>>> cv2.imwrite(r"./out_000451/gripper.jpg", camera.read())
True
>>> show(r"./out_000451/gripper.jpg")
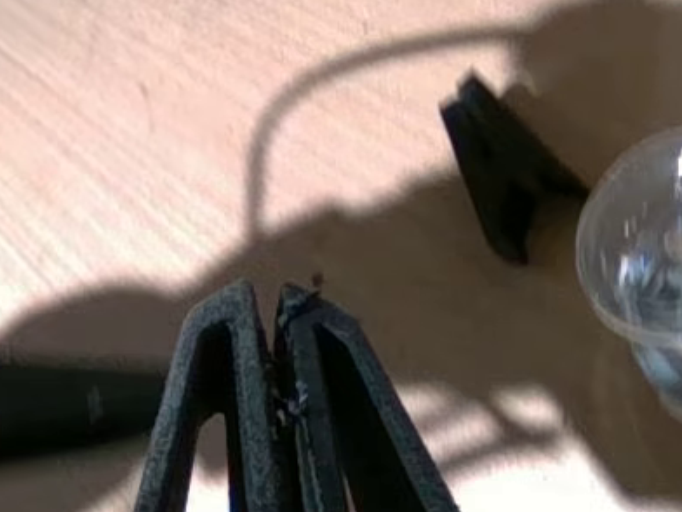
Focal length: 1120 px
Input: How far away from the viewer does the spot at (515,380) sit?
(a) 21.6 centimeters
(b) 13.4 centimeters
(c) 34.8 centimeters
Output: c
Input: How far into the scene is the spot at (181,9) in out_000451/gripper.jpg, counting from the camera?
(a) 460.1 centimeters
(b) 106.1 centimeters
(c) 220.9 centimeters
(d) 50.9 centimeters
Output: d
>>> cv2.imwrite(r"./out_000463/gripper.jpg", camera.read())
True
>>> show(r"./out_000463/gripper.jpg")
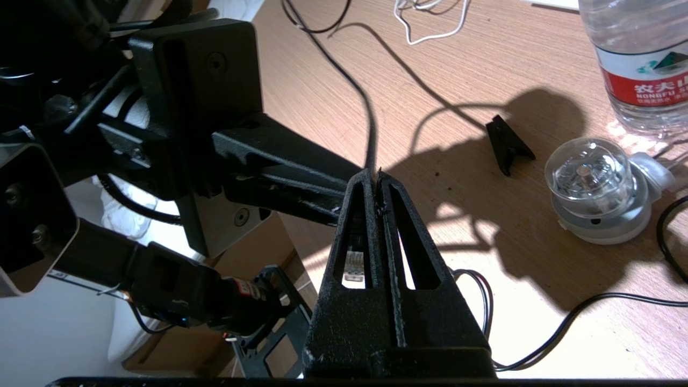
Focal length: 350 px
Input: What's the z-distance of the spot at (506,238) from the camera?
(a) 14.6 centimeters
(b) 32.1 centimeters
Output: b
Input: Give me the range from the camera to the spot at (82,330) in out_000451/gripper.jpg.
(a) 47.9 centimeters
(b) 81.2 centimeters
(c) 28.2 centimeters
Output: a
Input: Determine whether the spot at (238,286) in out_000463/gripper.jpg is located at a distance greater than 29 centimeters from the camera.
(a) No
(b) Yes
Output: b
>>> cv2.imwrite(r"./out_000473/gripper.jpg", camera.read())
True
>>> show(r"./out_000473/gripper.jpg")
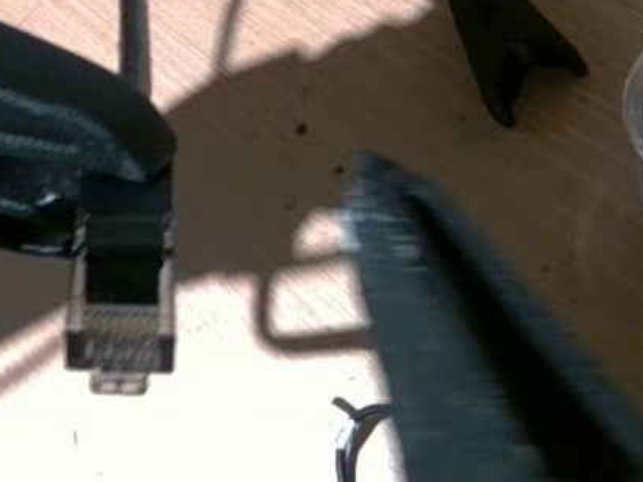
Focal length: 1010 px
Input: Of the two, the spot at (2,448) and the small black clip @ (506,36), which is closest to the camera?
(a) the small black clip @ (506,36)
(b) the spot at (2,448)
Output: a
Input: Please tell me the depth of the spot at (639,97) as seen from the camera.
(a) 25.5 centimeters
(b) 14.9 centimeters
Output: a
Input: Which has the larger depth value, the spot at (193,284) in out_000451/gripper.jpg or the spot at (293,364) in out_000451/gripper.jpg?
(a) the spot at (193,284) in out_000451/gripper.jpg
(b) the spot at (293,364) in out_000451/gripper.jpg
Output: a
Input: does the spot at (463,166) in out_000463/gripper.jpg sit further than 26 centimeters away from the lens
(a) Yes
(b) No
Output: a
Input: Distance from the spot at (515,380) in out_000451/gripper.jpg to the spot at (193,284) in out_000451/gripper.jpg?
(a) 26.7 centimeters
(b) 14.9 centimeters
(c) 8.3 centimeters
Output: b
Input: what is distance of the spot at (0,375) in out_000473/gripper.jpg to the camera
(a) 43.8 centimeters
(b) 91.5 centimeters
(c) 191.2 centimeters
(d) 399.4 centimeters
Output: a
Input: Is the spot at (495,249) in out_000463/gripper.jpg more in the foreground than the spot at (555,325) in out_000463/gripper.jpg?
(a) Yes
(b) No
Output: b
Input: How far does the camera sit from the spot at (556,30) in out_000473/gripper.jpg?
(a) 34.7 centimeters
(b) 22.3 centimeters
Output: a
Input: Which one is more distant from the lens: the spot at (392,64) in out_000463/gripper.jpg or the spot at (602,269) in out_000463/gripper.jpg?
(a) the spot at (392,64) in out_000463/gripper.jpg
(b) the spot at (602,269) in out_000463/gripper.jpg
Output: a
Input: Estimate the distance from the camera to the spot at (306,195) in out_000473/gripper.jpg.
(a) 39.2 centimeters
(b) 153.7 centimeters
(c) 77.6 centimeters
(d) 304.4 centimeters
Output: a
